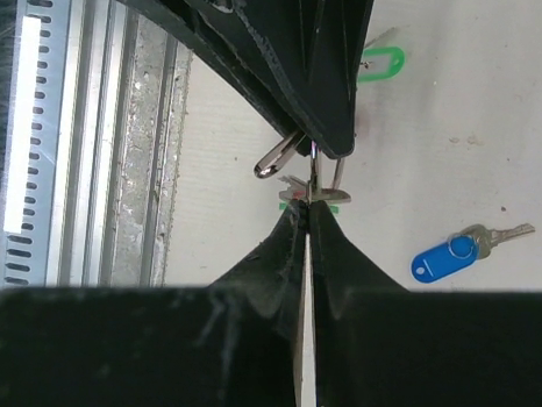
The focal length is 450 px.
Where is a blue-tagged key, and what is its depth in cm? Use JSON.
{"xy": [470, 245], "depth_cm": 31.7}
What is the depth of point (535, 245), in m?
0.320
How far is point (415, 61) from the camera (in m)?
0.309
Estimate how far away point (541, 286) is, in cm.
32.3
